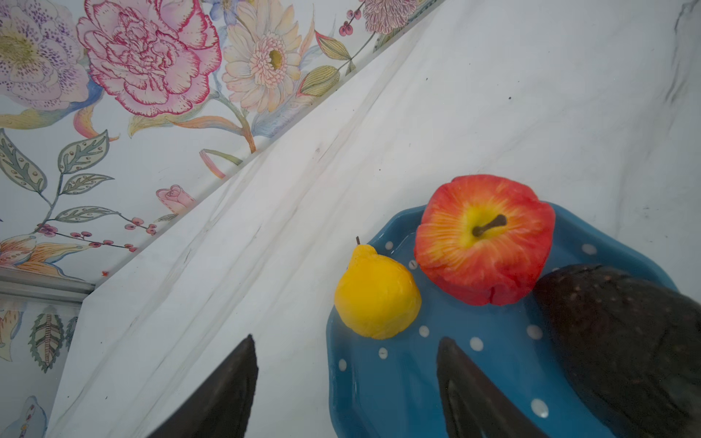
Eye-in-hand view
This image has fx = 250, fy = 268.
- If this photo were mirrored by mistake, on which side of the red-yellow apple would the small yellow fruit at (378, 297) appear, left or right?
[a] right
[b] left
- a
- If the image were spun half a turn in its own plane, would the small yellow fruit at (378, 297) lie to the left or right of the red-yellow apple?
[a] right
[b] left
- a
